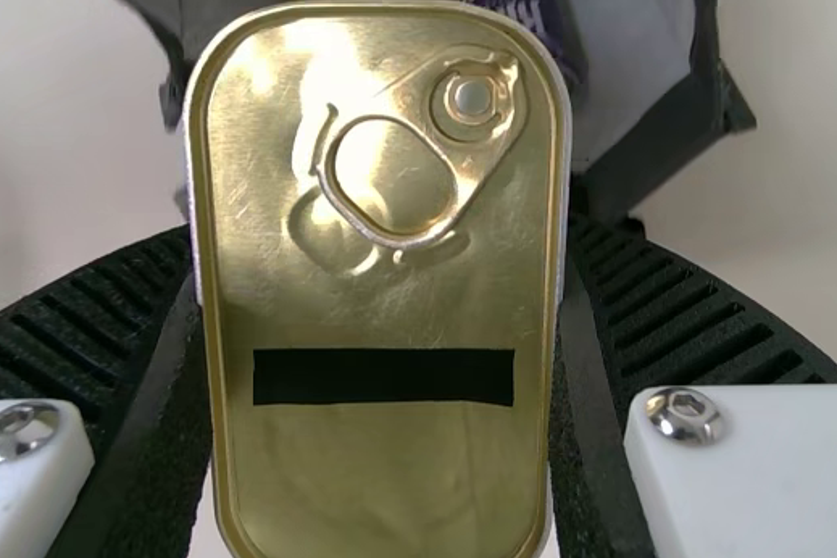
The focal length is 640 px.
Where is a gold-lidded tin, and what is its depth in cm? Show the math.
Position in the image: (387, 476)
Opposite edges: (202, 287), (560, 287)
Span in the image = 560 − 202 = 358 px
Actual span ≈ 5.3 cm
Depth = focal length × actual span ÷ span in the image = 640 × 5.3 ÷ 358 = 9.5 cm
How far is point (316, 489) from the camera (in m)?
0.098
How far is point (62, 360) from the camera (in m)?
0.078
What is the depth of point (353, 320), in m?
0.095
